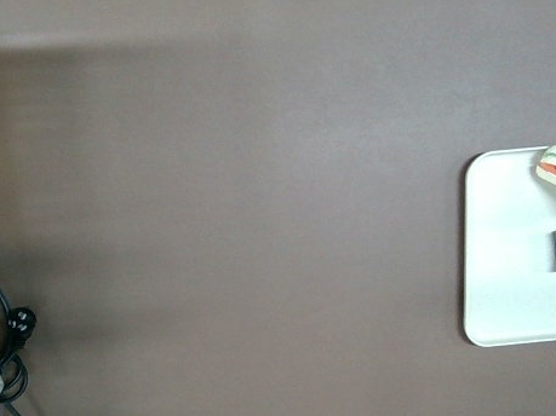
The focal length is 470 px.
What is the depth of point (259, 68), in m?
0.56
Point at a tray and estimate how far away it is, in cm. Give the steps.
Location: (522, 299)
Endpoints: (542, 148), (542, 340)
Size in pixels = 340 − 148 = 192 px
Actual size ≈ 25.6 cm
Depth = focal length × actual size ÷ size in pixels = 470 × 25.6 ÷ 192 = 62.7 cm
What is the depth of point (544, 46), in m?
0.56
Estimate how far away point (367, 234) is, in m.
0.60
